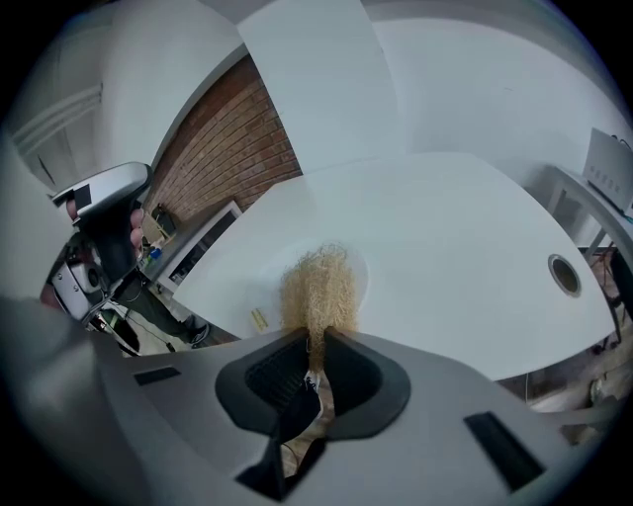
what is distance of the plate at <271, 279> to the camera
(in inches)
8.3

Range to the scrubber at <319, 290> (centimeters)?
11.5

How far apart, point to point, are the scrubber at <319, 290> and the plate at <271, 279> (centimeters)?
12.0

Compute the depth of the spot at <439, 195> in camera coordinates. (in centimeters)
22.1

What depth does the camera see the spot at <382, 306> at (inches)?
5.5

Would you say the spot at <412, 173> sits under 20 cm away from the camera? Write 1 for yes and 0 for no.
0

